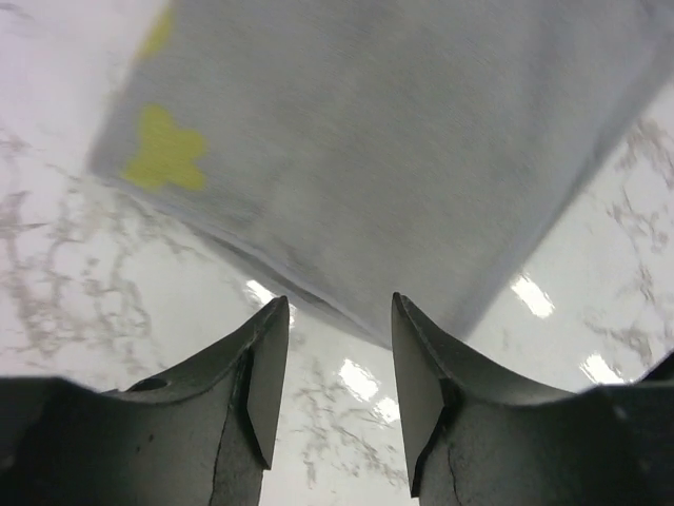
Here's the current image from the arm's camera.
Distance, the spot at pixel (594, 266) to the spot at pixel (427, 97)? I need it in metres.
0.141 m

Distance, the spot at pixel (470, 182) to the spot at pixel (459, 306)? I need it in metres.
0.073 m

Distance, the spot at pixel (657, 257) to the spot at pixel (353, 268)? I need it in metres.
0.182 m

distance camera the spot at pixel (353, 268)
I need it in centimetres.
24.2 cm

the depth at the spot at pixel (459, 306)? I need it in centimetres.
24.6 cm

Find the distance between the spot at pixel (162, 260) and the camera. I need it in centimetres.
24.0 cm

